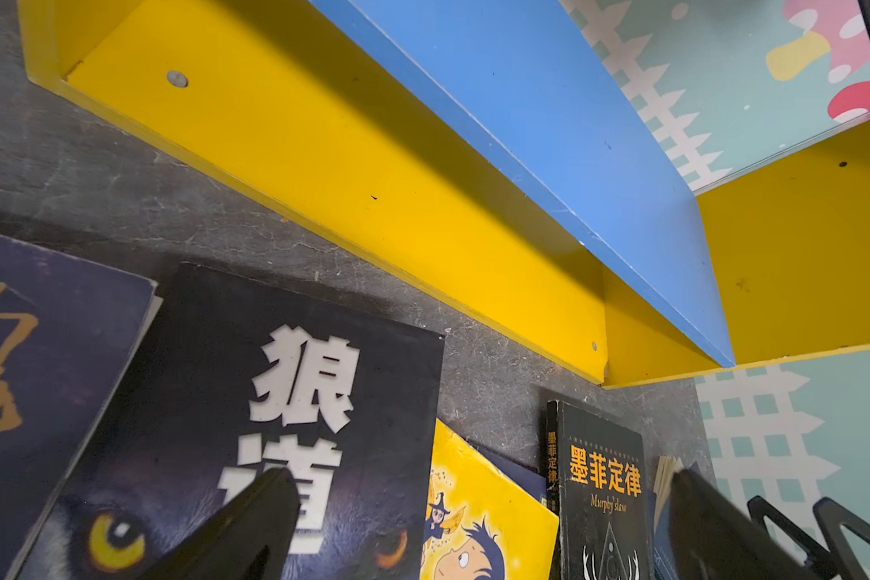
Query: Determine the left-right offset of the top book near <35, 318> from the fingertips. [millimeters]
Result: Left: 159 millimeters.
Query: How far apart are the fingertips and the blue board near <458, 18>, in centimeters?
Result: Roughly 19.1 centimeters.
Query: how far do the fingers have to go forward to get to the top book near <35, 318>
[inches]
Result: Roughly 2.2 inches.
